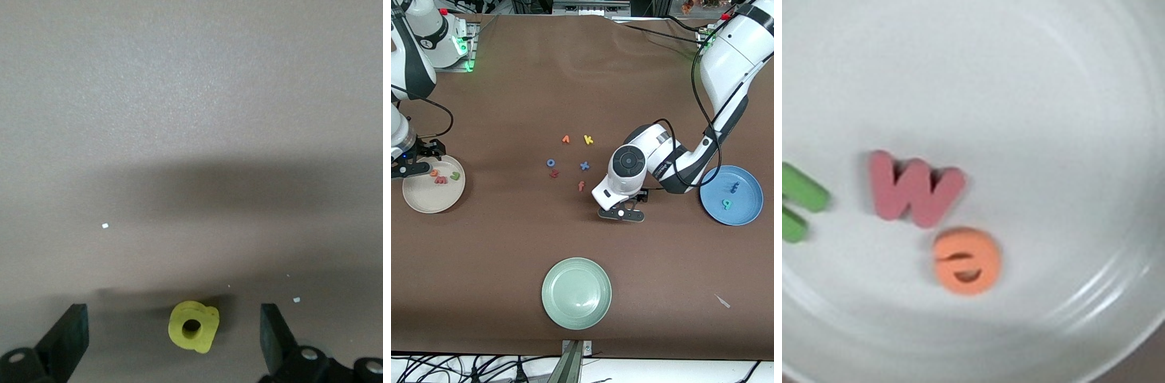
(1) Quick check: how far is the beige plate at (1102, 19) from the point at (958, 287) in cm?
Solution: Estimated: 11.5 cm.
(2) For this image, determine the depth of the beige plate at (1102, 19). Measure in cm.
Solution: Somewhere near 26.9 cm.
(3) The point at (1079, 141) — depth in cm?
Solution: 28.6 cm from the camera.
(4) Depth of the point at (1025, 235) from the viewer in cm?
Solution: Somewhere near 29.7 cm.
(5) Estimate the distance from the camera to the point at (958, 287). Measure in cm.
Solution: It's roughly 29.8 cm from the lens.
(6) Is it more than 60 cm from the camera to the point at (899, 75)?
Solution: nope
